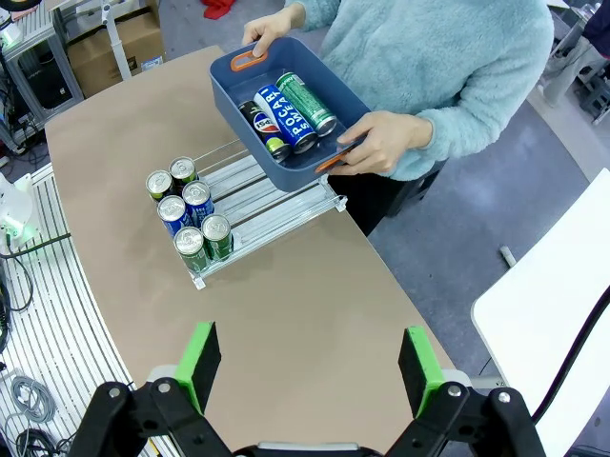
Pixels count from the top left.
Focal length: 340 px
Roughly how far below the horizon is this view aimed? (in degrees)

66

